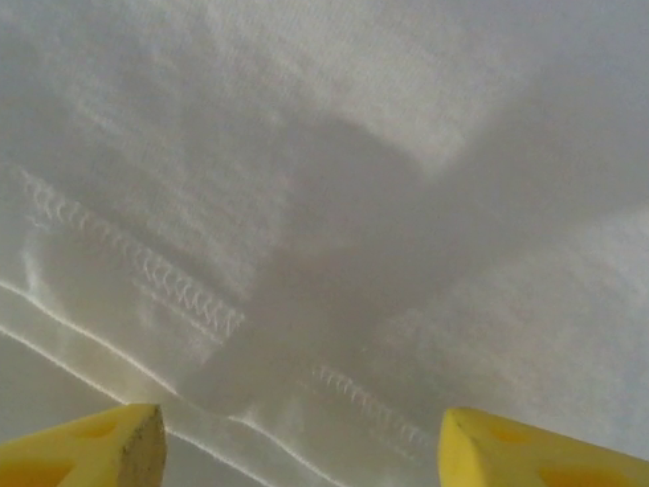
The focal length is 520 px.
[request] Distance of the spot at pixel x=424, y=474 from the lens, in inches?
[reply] 4.4 inches.
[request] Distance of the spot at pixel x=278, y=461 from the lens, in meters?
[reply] 0.106 meters.
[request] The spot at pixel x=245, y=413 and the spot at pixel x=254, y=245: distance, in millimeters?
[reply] 35 millimeters.
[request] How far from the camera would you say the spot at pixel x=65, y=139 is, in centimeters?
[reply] 8.2 centimeters.
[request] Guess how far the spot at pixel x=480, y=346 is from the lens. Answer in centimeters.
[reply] 10.2 centimeters.
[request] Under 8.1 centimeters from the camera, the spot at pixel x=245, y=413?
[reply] No.
